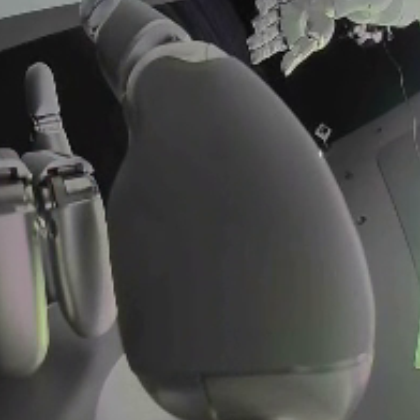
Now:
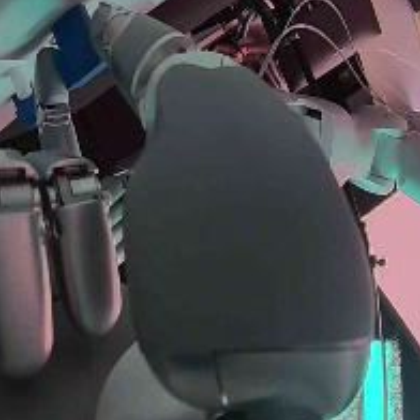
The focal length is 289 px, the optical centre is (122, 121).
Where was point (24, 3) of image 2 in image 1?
out of view
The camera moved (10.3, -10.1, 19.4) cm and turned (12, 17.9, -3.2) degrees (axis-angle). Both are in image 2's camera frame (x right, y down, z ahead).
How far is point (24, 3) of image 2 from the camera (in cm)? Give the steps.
In image 1: out of view, so can't triangulate
Depth: about 9.9 cm
